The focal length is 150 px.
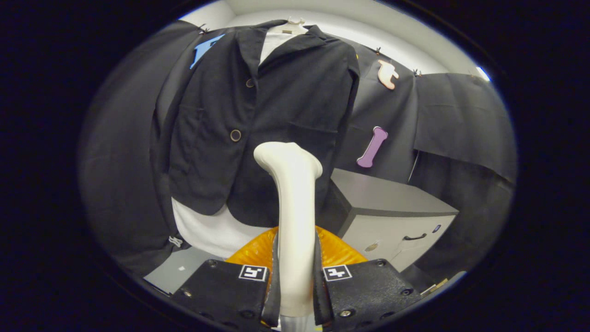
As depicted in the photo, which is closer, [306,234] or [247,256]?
[247,256]

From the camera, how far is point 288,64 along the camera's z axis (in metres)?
0.238

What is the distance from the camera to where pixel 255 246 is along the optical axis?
0.293 feet

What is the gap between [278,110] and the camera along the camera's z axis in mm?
257

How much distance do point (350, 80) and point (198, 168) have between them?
40.7 centimetres

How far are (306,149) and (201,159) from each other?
0.214 m

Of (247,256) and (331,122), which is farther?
(331,122)

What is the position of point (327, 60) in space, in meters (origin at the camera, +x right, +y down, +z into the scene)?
(0.065, -0.291, 0.252)

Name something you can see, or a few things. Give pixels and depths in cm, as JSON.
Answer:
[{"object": "black buttoned jacket", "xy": [258, 115], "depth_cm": 25.3}, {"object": "cream plastic garment steamer", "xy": [295, 198], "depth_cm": 11.9}]

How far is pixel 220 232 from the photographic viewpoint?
0.919ft

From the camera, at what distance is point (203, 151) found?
0.820 ft

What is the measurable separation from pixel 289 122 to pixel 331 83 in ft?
0.475

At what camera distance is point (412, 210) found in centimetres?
25.7

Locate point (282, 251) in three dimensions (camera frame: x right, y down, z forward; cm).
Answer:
(-1.2, 6.9, 9.0)

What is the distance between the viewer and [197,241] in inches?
10.87

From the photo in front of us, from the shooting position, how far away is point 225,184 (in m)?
0.264

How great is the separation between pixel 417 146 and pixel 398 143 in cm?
14.9

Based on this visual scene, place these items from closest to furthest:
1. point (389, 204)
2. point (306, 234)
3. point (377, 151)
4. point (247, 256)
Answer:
point (247, 256)
point (306, 234)
point (389, 204)
point (377, 151)
